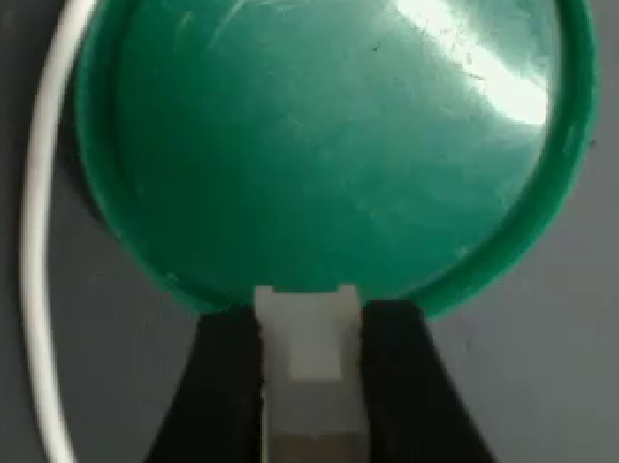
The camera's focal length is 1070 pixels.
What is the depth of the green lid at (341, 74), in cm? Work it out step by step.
Physical span ≈ 9.2 cm
Opposite edges: (75, 68), (598, 80)
Span in pixels = √((598 - 75)² + (80 - 68)²) = 523 px
Depth = focal length · physical span / span in pixels = 1070 · 9.2 / 523 = 18.8 cm
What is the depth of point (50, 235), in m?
0.193
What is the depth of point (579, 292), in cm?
20.6
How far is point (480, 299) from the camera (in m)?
0.205
